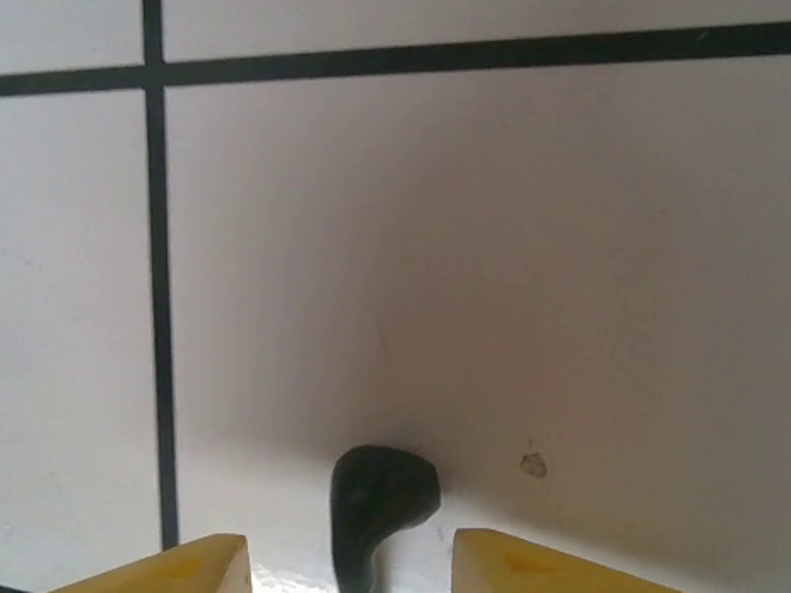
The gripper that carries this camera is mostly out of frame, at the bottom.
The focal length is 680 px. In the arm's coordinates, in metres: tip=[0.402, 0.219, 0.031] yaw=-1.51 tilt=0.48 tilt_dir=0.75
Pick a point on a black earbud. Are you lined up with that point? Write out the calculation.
Black earbud: at (378, 503)
Spot straight below the gripper: (369, 541)
Offset right in the picture ≈ 0.002 m
Offset up in the picture ≈ 0.006 m
Picture right, in the arm's axes = (cos(yaw), sin(yaw)) = (cos(-1.51), sin(-1.51)) = (0.061, -0.998)
Picture up, in the arm's axes = (-sin(yaw), cos(yaw)) = (0.998, 0.061)
Move = offset right · picture right + offset up · picture up = 0.002 · (0.061, -0.998) + 0.006 · (0.998, 0.061) = (0.006, -0.002) m
Goal = tip + move = (0.402, 0.219) + (0.006, -0.002) = (0.408, 0.217) m
Distance to move = √(0.006² + (-0.002)²) = 0.006 m
Lined up (within 0.02 m)? 0.006 < 0.02, so yes
